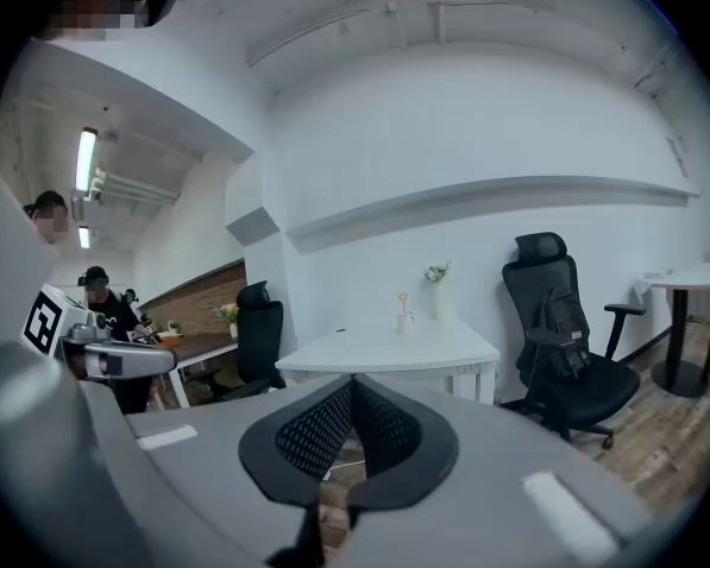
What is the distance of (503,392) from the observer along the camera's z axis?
873mm

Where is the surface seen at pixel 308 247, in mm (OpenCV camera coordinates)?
(-334, -263, 1261)

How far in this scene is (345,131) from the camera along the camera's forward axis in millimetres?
1000

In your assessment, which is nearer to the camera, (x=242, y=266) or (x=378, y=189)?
(x=378, y=189)

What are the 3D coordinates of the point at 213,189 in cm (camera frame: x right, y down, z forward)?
(-145.4, -98.8, 144.8)

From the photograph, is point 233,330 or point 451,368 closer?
point 451,368

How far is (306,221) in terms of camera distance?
1086 millimetres

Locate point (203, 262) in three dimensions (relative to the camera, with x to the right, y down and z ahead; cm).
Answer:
(-151.7, -23.0, 148.6)

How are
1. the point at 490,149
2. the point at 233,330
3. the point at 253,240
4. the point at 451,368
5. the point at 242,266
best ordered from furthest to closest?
the point at 242,266 > the point at 233,330 > the point at 253,240 > the point at 490,149 > the point at 451,368

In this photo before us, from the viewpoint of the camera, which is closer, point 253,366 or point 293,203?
point 253,366

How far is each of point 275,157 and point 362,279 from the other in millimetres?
1176

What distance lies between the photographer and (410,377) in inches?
20.94

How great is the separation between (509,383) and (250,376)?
5.545ft

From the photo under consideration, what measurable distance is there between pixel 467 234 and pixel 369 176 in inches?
26.46

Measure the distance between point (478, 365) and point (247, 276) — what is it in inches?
56.85

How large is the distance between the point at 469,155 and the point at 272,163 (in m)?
1.303

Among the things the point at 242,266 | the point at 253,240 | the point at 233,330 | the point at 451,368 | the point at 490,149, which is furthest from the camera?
the point at 242,266

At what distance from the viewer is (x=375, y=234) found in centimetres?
111.7

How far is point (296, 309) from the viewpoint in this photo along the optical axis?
3.688 ft

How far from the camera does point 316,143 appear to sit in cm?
106.4

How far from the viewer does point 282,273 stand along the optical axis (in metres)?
1.110

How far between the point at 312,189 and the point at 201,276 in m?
1.526

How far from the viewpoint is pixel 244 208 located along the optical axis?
1.046 metres
